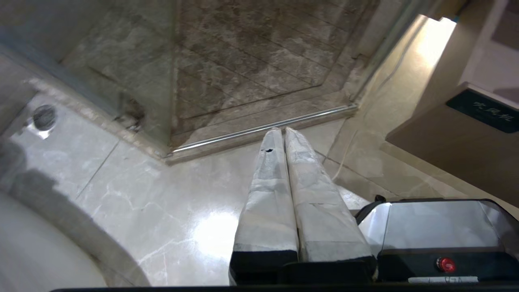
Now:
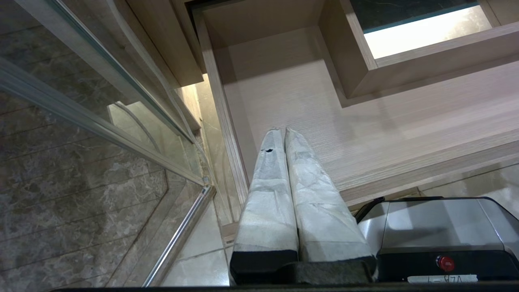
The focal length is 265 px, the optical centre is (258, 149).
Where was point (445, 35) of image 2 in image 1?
hidden
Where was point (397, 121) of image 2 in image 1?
hidden
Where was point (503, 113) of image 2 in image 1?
out of view
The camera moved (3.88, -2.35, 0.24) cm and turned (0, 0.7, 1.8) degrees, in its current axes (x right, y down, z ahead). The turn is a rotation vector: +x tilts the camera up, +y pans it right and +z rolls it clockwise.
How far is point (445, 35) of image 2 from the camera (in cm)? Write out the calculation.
Match in image 1: hidden, so can't triangulate
Depth: about 59.7 cm
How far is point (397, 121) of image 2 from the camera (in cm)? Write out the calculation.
Match in image 1: hidden, so can't triangulate
Depth: about 52.7 cm
